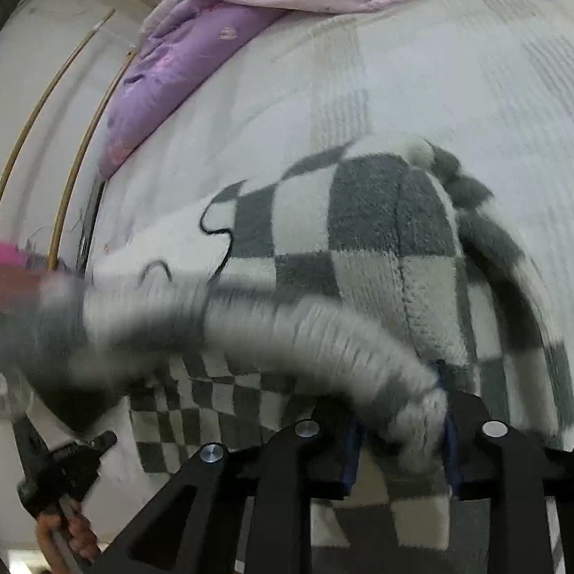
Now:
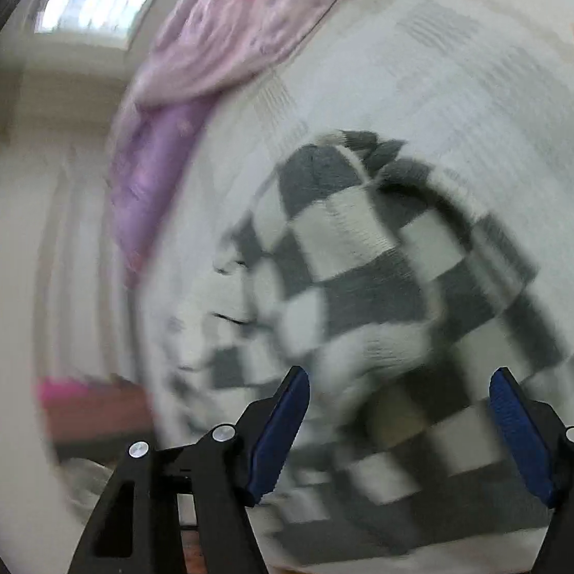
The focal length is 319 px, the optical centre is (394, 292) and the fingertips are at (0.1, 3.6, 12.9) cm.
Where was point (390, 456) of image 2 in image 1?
[333, 513]
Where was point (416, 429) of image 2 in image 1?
[380, 499]
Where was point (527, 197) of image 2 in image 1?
out of view
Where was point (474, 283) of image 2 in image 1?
[504, 387]
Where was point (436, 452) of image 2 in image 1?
[385, 522]
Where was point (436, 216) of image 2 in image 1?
[490, 296]
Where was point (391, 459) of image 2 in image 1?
[333, 515]
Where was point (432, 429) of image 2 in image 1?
[392, 504]
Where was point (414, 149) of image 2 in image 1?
[500, 209]
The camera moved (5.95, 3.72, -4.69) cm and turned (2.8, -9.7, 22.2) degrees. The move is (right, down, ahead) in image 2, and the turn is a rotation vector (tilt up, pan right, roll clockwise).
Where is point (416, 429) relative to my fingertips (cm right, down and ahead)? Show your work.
In image 1: (380, 499)
Lens distortion: too large to triangulate
Depth ~ 23.2 cm
Right of the camera ~ 1.7 cm
Down from the camera ~ 10.6 cm
From the fingertips = (right, down, depth) - fingertips = (1.7, 10.6, 23.2) - (0.1, 3.6, 12.9) = (1.6, 7.0, 10.3) cm
If I closed now, would that point be between the fingertips? no
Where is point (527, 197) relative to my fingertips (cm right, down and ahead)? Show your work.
In image 1: out of view, so can't triangulate
Depth ~ 19.4 cm
Right of the camera ~ 8.9 cm
Down from the camera ~ -6.4 cm
From the fingertips = (right, down, depth) - fingertips = (8.9, -6.4, 19.4) - (0.1, 3.6, 12.9) = (8.8, -10.0, 6.5) cm
If I closed now, would that point be between the fingertips? no
